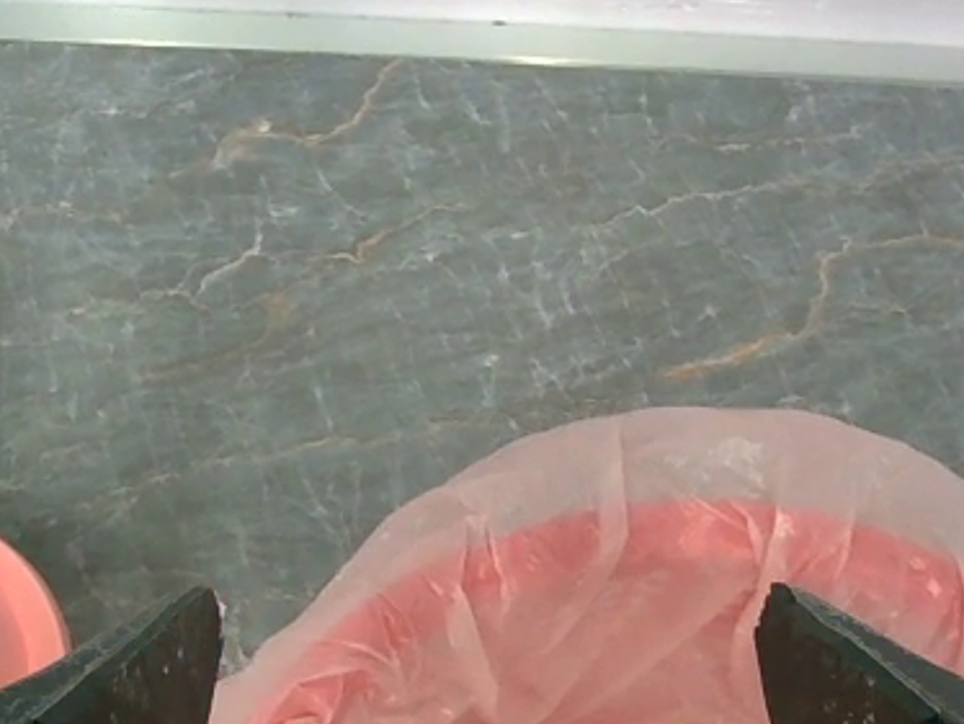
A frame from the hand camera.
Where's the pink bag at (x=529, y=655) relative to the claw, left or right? right
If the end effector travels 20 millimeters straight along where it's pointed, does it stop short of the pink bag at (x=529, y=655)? yes
